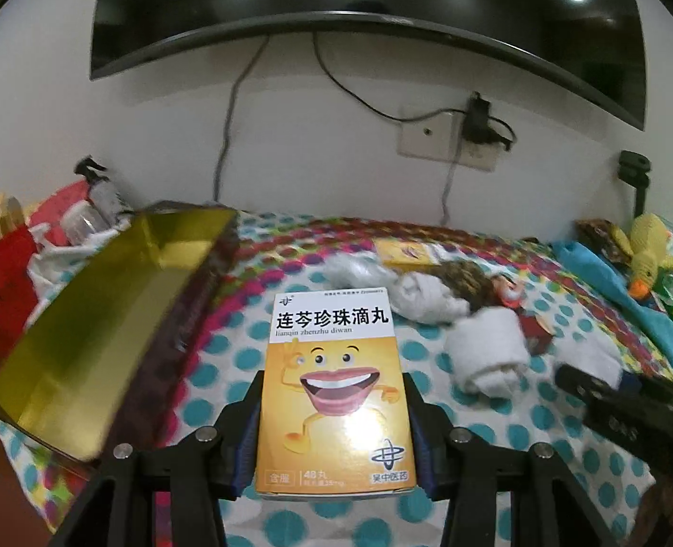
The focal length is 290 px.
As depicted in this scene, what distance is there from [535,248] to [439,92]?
32.6 centimetres

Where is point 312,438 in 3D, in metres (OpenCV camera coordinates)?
(-0.008, 0.054, 0.085)

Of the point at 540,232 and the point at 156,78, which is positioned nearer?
the point at 156,78

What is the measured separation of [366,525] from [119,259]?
0.386m

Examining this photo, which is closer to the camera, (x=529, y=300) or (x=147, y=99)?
(x=529, y=300)

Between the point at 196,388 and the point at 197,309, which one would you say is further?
the point at 197,309

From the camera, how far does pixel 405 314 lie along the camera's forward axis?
10.36 inches

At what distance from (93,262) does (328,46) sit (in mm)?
435

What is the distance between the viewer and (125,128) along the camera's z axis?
41.1 cm

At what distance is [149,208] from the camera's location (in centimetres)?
44.9

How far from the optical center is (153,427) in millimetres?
145

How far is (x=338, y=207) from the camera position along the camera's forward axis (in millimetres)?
491

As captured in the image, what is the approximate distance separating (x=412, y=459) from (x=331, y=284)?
0.248 metres

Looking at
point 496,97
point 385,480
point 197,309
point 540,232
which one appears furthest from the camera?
point 540,232

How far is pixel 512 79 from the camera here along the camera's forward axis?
340mm

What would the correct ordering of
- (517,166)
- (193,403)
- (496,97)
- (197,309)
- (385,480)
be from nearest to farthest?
1. (385,480)
2. (193,403)
3. (197,309)
4. (496,97)
5. (517,166)

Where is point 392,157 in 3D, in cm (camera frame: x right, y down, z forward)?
(9.0, -18.8, 44.1)

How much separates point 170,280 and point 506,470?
355 mm

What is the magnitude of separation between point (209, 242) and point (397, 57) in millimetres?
396

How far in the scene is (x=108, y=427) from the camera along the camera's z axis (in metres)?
0.099

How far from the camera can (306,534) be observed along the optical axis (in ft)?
0.363

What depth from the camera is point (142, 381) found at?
0.459 feet

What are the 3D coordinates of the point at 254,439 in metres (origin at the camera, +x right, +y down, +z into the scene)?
(-0.027, 0.054, 0.081)
